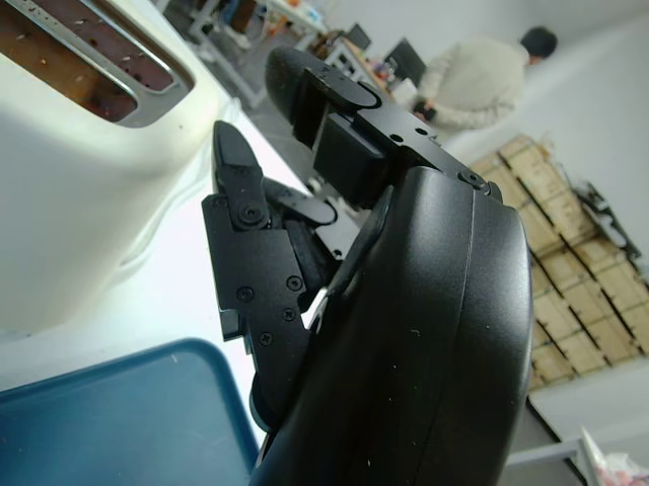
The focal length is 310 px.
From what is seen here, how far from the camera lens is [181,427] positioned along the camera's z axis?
0.218 metres

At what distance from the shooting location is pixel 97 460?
17.7 centimetres

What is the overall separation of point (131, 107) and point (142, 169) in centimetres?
4.3

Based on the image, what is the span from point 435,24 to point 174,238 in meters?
3.960

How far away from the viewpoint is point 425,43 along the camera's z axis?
10.725 ft

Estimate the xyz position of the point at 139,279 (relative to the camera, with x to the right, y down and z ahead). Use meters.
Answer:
(-0.150, 0.035, 0.259)

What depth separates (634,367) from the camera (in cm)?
248.1

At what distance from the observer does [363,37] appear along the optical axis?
354.6 cm

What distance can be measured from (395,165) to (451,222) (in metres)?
0.034

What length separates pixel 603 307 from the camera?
8.359 feet

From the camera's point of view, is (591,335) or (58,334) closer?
(58,334)

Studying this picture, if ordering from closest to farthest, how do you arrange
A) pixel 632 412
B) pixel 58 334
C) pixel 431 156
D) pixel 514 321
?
pixel 514 321 → pixel 431 156 → pixel 58 334 → pixel 632 412

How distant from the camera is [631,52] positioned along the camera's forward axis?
8.230 ft

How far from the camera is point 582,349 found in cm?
263.8

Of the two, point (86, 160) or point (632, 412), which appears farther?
point (632, 412)

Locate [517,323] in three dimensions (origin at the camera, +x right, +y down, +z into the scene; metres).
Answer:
(0.038, 0.016, 0.057)

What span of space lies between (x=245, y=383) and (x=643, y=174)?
371.2 centimetres

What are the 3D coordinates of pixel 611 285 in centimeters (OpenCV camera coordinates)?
(248.7, 38.6, 251.7)

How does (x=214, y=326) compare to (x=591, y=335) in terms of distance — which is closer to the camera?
(x=214, y=326)

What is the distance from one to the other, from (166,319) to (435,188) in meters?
0.255

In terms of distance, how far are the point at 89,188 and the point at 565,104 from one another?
375.1 cm

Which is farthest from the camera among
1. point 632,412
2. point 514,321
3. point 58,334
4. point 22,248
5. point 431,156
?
point 632,412

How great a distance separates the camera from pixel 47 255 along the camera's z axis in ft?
0.455
